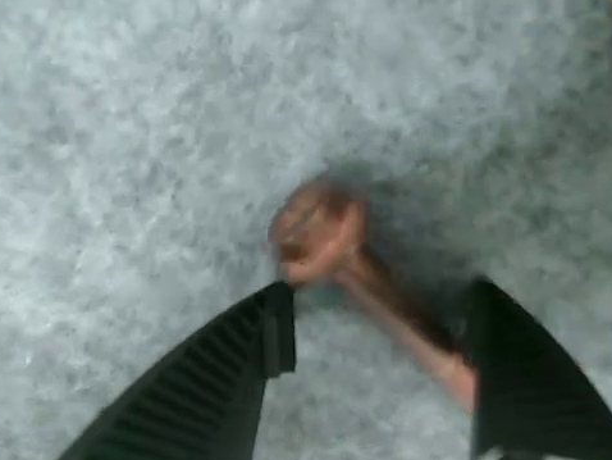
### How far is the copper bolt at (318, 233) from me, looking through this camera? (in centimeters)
10.2

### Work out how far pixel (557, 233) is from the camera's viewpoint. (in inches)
4.5

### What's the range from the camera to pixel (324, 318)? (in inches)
5.0

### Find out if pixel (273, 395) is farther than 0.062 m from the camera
yes

